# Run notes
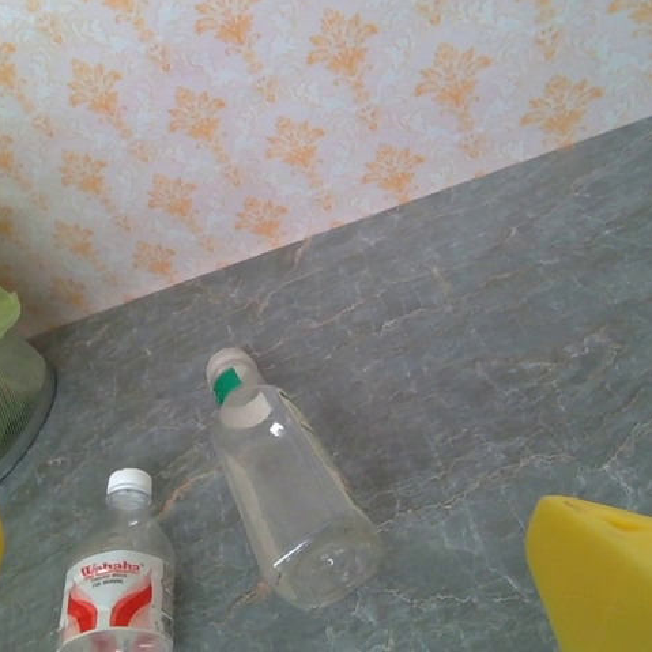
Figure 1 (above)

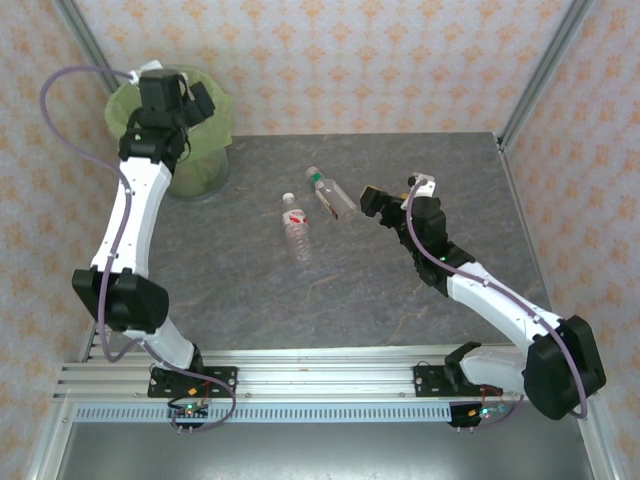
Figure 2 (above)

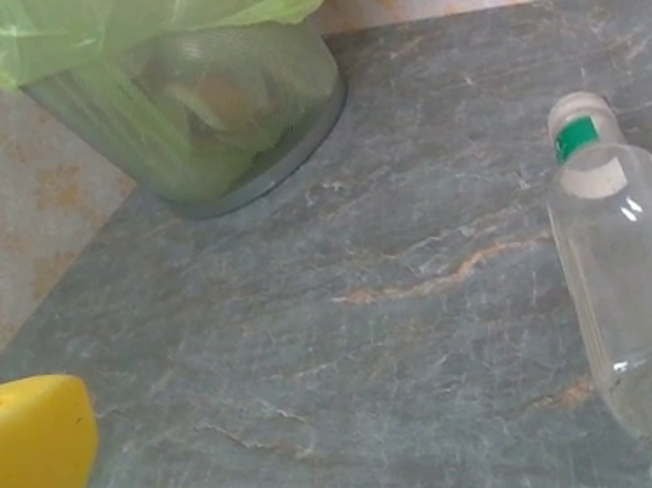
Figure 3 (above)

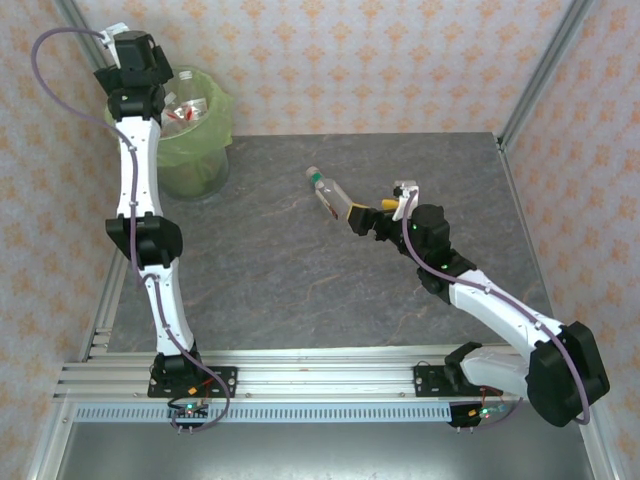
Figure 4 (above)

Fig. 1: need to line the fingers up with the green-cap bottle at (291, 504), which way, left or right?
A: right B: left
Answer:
A
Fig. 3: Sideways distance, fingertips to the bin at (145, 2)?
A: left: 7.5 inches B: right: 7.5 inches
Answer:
A
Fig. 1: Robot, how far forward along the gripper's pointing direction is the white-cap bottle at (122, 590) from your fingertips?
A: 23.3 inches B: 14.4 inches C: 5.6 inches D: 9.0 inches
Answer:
C
